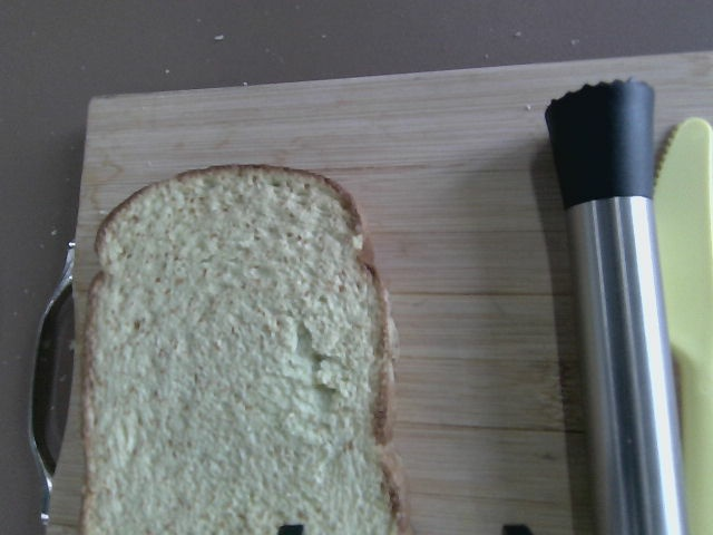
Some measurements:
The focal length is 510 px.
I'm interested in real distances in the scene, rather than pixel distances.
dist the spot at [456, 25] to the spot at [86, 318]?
around 18.7 cm
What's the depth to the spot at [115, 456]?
around 18.1 cm
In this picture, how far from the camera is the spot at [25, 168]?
around 24.2 cm
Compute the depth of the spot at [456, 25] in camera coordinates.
around 21.3 cm
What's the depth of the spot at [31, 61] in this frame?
around 25.1 cm
